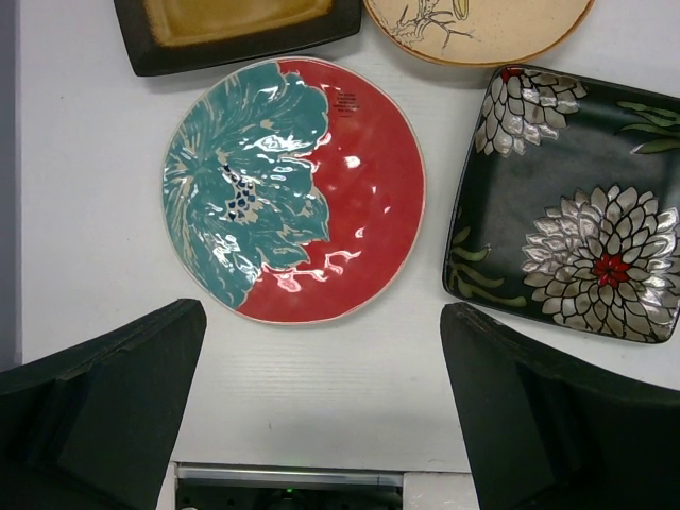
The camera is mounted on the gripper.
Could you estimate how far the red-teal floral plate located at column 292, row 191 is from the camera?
Somewhere near 34.6 cm.
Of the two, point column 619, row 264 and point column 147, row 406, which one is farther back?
Point column 619, row 264 is the more distant one.
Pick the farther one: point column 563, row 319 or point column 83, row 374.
I'd go with point column 563, row 319.
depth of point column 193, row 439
Maybe 37.0 cm.
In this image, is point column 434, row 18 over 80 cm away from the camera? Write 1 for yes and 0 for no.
0
